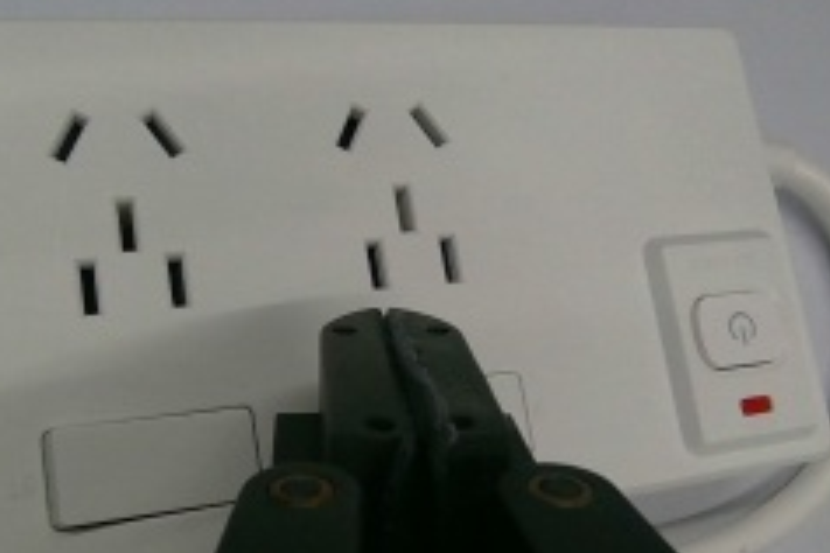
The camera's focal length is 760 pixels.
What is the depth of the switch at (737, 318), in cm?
13.5
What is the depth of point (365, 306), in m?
0.120
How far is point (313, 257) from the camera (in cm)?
11.9
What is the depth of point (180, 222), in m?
0.115
